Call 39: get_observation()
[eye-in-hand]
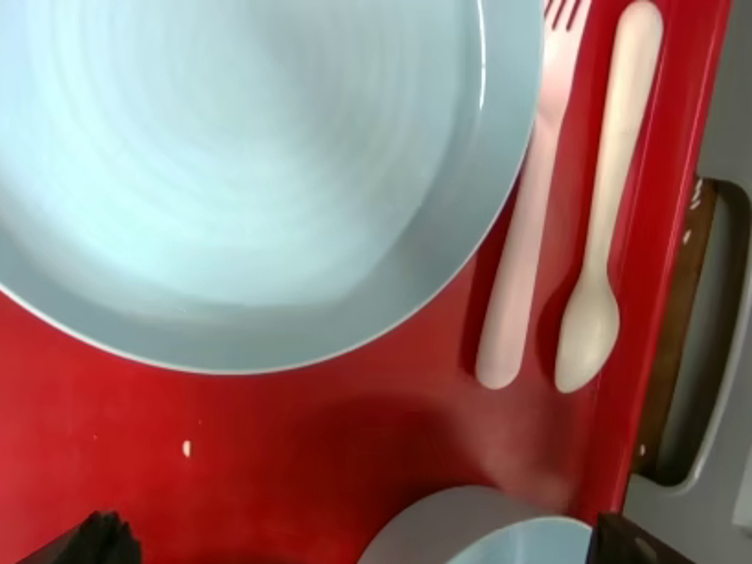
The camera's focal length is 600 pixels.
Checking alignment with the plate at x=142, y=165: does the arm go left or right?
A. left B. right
A

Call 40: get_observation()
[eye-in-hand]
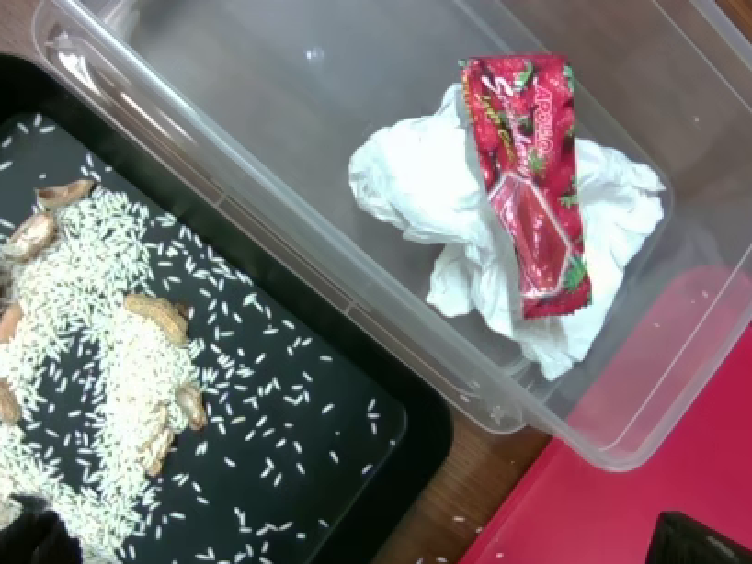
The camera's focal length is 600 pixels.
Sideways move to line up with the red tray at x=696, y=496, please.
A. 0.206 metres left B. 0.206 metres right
B

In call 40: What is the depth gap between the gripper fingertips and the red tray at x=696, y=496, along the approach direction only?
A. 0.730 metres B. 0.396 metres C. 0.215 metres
C

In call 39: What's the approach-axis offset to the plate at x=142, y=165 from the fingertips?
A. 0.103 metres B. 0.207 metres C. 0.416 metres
A

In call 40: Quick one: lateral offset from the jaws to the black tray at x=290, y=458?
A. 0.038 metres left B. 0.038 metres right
A

